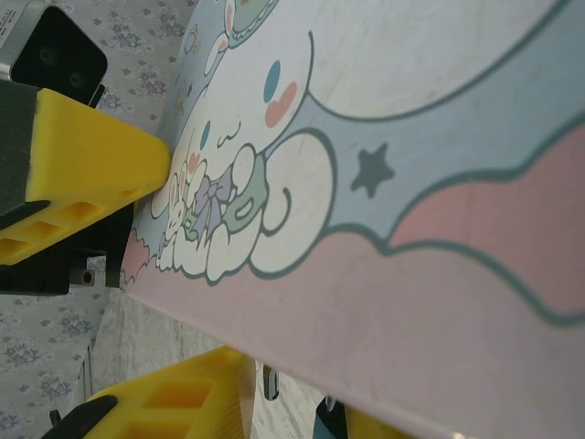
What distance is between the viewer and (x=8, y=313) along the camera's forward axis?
1.921ft

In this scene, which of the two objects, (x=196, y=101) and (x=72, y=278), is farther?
(x=72, y=278)

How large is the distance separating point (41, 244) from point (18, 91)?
4.7 cm

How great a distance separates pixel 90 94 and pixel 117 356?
1.178 ft

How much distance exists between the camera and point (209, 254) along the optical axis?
0.067 metres

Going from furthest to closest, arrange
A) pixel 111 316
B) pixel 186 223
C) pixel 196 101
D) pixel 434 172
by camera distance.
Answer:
pixel 111 316, pixel 196 101, pixel 186 223, pixel 434 172

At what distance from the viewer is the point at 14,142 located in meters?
0.098

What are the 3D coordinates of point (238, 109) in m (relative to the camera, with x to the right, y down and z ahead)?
(-0.012, -0.023, 0.074)

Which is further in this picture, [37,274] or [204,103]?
[37,274]

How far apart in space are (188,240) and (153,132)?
0.663 meters

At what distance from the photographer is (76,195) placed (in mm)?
100

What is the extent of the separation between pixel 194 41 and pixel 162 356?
10.11 inches

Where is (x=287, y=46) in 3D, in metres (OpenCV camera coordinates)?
(-0.001, -0.029, 0.060)

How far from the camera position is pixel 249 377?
8.4cm

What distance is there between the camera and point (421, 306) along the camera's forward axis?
29 mm

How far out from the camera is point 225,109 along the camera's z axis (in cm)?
8.2

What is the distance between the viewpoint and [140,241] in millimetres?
124

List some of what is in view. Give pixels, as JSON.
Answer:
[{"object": "teal padlock", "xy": [329, 422]}]
